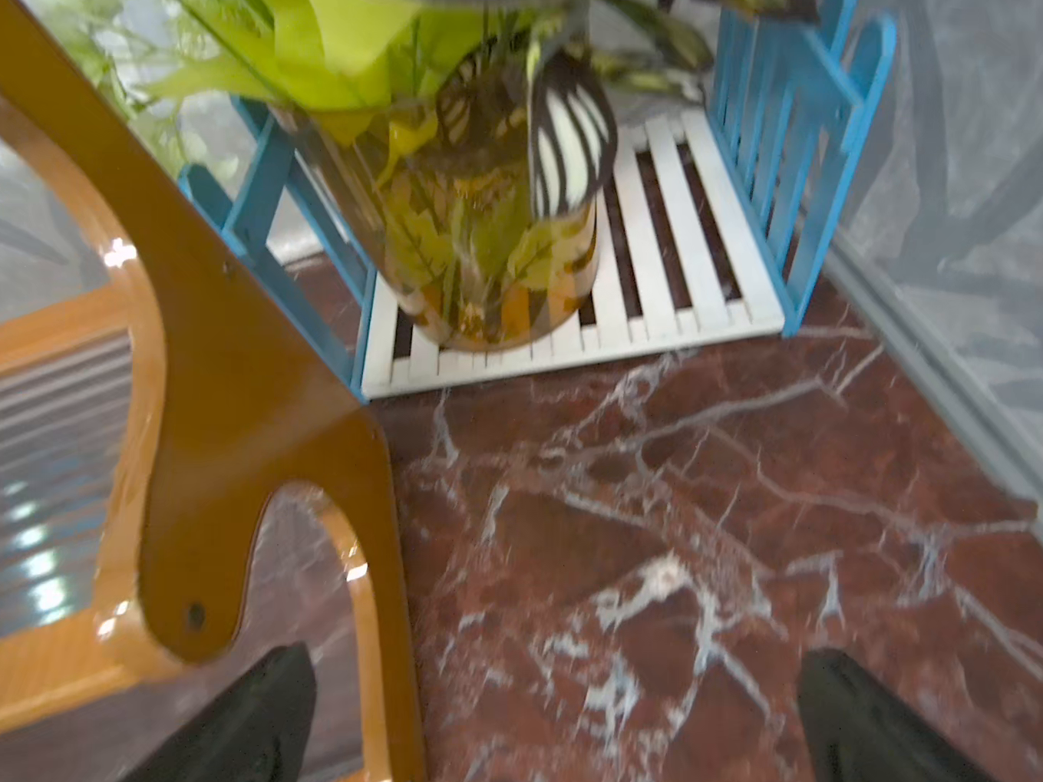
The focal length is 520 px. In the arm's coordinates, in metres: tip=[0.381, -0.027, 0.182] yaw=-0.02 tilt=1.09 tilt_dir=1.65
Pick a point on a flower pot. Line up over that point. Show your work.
Flower pot: at (423, 169)
Where the gripper would land: (625, 726)
Error right in the image ≈ -0.069 m
Error up in the image ≈ 0.194 m
Image right, in the arm's axes = (cos(yaw), sin(yaw)) = (cos(-0.02), sin(-0.02)) = (1.000, -0.020)
Image up, in the arm's axes = (-sin(yaw), cos(yaw)) = (0.020, 1.000)
Move = error right · image right + error up · image up = -0.069 · (1.000, -0.020) + 0.194 · (0.020, 1.000) = (-0.065, 0.195) m
Goal = tip + move = (0.381, -0.027) + (-0.065, 0.195) = (0.316, 0.168) m
Length of the move = √((-0.065)² + 0.195²) = 0.206 m
Lined up before the move (within 0.02 m)? 0.206 ≥ 0.02, so no
